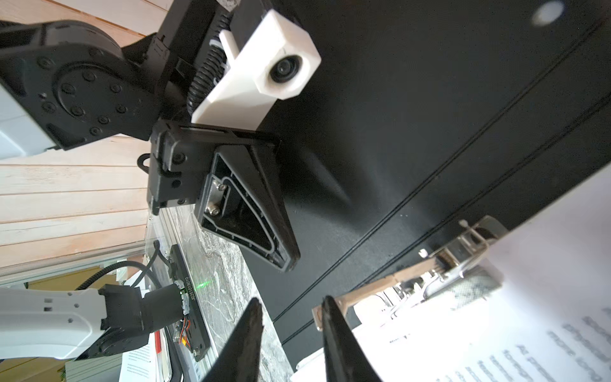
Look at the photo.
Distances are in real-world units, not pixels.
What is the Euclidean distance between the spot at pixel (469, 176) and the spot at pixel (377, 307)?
0.091 m.
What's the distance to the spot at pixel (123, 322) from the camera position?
0.301 m.
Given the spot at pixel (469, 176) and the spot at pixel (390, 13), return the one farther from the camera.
The spot at pixel (390, 13).
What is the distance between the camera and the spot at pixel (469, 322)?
0.105 m.
